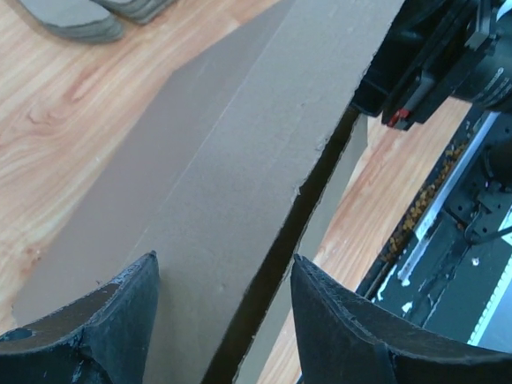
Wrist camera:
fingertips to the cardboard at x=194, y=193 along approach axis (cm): 4.2
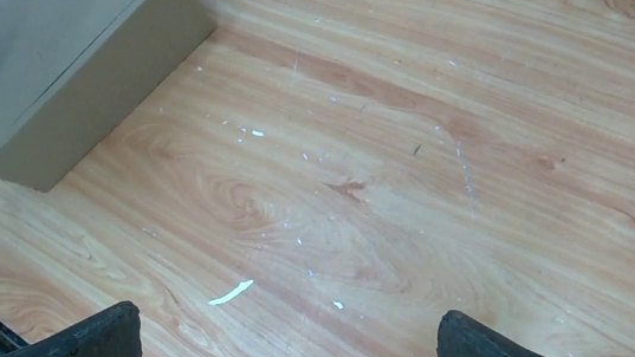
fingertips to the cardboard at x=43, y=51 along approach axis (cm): 22.4
